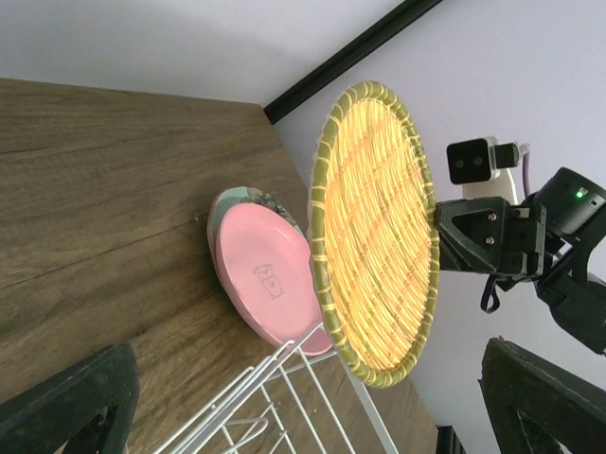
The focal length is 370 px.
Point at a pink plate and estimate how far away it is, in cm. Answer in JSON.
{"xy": [261, 251], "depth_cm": 46.5}
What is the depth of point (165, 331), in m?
0.330
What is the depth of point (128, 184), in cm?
36.7
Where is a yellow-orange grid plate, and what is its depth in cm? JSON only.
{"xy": [373, 234], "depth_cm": 23.1}
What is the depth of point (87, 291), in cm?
29.0
